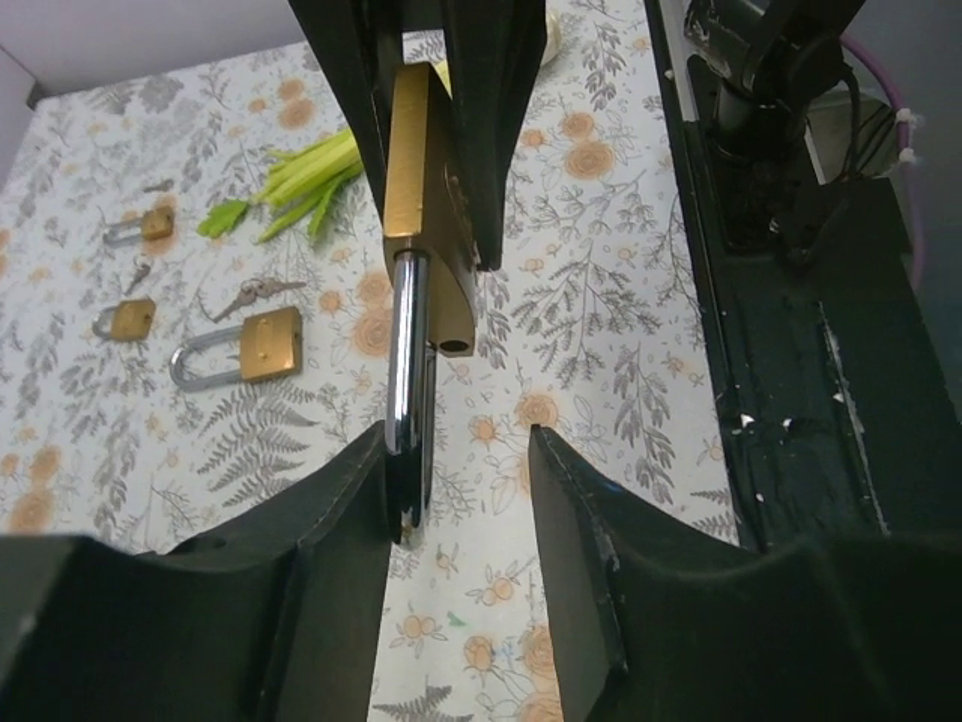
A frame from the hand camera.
Check whether the width of the rectangular brass padlock at (268,334) is under 10 cm. (yes/no)
yes
Give me the depth of the rectangular brass padlock at (268,334). I need it in centimeters.
46.2 cm
